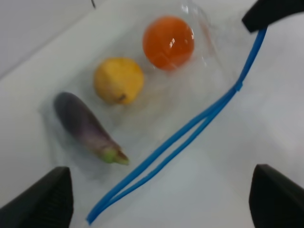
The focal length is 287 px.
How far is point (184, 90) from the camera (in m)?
0.438
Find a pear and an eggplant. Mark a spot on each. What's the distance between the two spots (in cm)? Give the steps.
Pear: pixel (119, 79), depth ≈ 38.8 cm
Eggplant: pixel (88, 126), depth ≈ 38.7 cm
Difference in the image plane ≈ 7.4 cm
Depth difference = 38.8 - 38.7 = 0.1 cm
Total distance = √(difference in the image plane² + depth difference²) = √(7.4² + 0.1²) = 7.4 cm
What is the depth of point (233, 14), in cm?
49.0
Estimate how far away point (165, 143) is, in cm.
39.9
